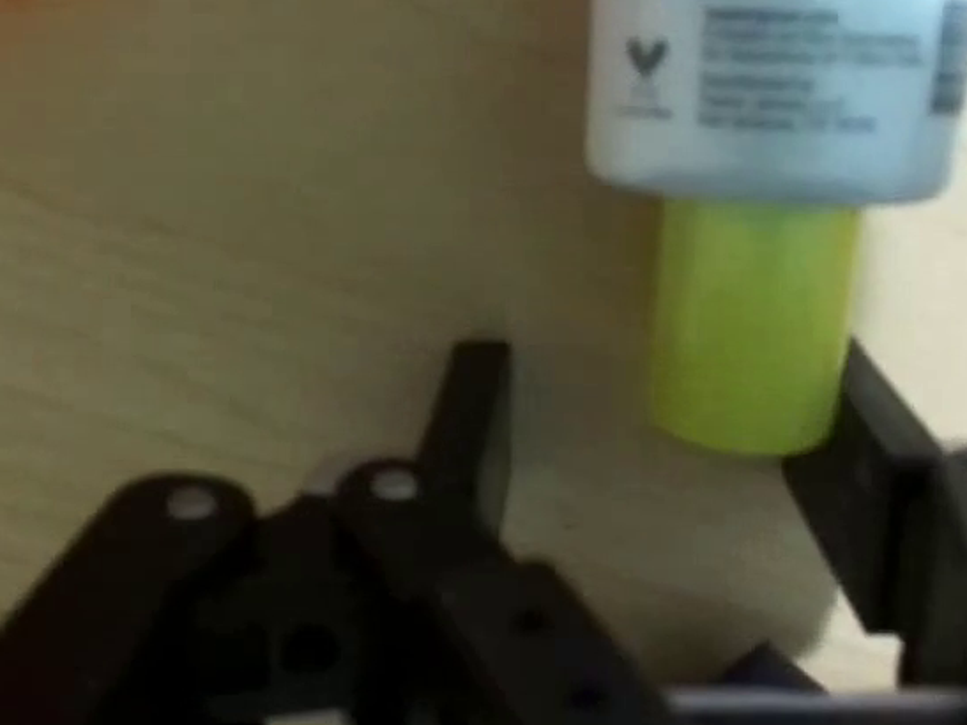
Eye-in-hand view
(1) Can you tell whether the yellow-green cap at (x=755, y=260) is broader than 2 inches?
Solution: No
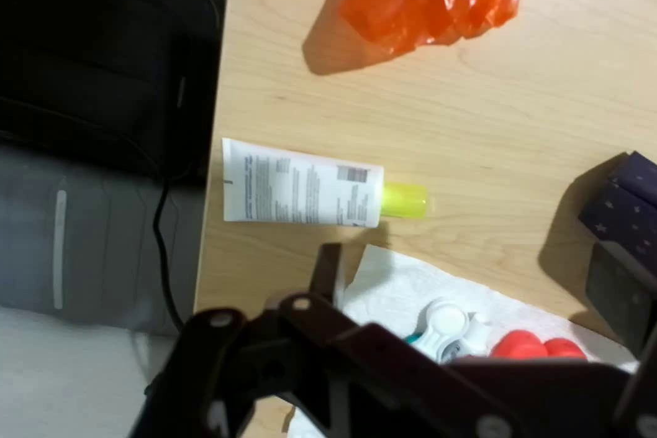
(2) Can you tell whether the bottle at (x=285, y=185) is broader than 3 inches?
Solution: No
